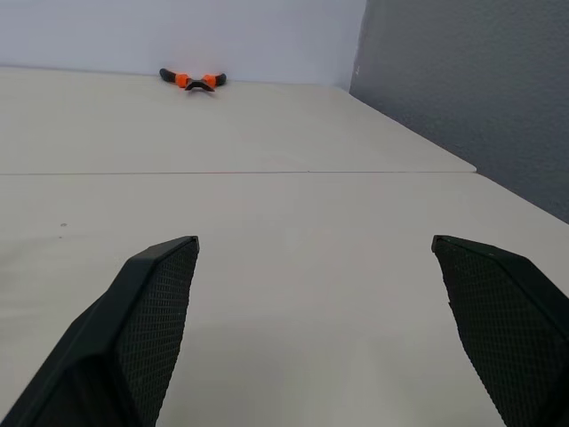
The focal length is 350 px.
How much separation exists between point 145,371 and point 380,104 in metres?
0.671

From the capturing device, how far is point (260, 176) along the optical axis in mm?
307

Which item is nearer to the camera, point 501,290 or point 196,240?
point 501,290

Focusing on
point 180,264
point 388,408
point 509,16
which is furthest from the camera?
point 509,16

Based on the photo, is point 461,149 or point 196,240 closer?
point 196,240

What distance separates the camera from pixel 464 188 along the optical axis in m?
0.353

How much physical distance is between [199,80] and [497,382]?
57.1cm

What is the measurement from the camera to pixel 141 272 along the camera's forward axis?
0.233ft

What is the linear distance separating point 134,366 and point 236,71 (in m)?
0.636

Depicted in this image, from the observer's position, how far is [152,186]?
0.876 ft

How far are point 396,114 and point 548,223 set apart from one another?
1.196 feet

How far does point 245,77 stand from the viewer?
64.1 centimetres

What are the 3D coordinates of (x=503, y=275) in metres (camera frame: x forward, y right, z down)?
(0.072, 0.046, 0.013)

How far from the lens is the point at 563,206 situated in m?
0.390

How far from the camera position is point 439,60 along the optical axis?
1.702 ft

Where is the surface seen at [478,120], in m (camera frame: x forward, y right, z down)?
(0.470, 0.270, -0.127)

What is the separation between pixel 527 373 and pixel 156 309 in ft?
0.239

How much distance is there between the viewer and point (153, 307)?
0.227ft

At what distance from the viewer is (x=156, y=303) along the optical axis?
7.1cm

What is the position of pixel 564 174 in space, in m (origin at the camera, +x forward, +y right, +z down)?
(0.387, 0.320, -0.044)

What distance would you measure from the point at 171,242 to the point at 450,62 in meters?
0.545

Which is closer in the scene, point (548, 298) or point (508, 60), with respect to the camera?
point (548, 298)

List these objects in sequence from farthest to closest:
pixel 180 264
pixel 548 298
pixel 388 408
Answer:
pixel 388 408 → pixel 180 264 → pixel 548 298
